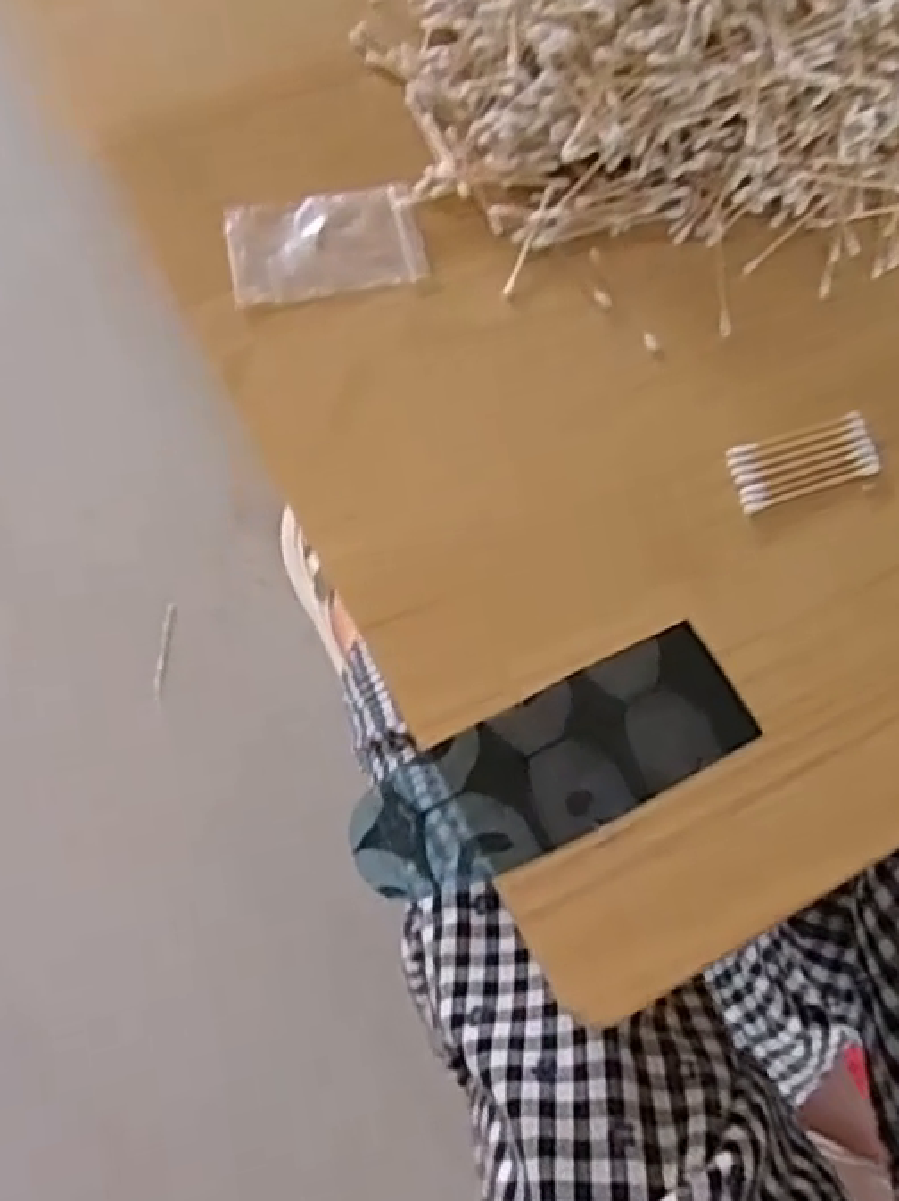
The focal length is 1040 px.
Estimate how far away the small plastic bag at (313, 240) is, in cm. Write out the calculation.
Edge pixels: (228, 263), (420, 230)
Real size ≈ 10.3 cm
Size in pixels = sqrt((420 - 228)^2 + (263 - 230)^2) = 195 px
Distance = focal length * real size / size in pixels = 1040 * 10.3 / 195 = 54.9 cm
